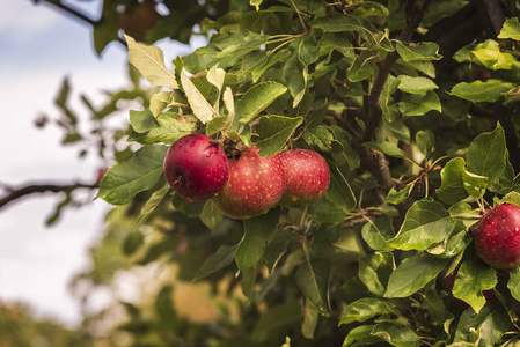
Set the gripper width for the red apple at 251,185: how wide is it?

71 millimetres or so.

